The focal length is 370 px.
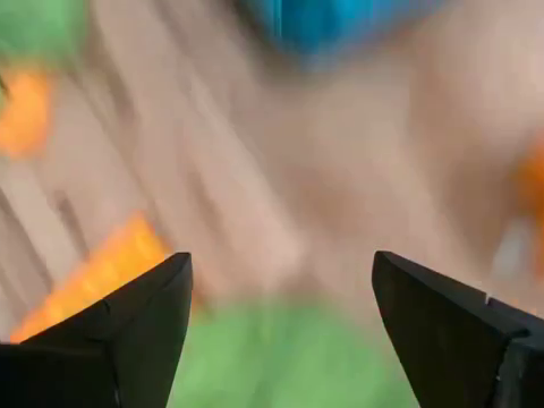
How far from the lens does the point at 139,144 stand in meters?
0.32

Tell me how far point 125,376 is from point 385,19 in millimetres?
292

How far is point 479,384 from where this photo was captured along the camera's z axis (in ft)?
0.22

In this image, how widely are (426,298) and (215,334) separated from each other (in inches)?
10.22

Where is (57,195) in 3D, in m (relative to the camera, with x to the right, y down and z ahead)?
(-0.202, -0.008, 0.334)

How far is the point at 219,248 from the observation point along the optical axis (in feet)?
1.02

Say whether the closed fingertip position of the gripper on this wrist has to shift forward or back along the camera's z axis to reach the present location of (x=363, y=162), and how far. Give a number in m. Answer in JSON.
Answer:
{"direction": "forward", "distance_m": 0.178}

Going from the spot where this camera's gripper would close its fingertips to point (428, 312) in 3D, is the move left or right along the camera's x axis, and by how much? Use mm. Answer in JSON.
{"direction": "right", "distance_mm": 29}

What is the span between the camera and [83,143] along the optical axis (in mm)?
325

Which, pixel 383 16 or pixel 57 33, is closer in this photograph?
pixel 383 16

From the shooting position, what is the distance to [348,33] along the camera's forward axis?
272mm

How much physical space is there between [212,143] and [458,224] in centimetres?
20.1

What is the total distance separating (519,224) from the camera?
274 millimetres

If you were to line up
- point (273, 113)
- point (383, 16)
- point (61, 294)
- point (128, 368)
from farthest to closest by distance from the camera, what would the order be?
point (61, 294) → point (273, 113) → point (383, 16) → point (128, 368)

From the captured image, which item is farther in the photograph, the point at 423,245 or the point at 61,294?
the point at 61,294

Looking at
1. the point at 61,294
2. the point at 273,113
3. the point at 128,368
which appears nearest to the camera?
the point at 128,368

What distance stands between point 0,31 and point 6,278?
23.0 cm

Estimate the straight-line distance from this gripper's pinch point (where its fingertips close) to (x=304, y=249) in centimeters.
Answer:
19.3

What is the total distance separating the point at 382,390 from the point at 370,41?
0.27 meters

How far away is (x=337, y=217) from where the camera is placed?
294 mm

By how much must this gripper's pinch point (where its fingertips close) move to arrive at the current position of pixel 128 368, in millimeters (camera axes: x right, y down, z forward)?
(-30, 11, -46)

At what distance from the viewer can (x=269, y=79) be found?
0.29 metres

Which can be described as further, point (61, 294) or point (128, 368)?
point (61, 294)

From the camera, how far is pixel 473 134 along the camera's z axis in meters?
0.27

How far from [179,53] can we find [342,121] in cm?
14.7

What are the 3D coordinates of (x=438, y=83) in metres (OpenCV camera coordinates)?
(0.121, -0.089, 0.275)

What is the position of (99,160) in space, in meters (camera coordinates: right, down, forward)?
(-0.156, -0.039, 0.324)
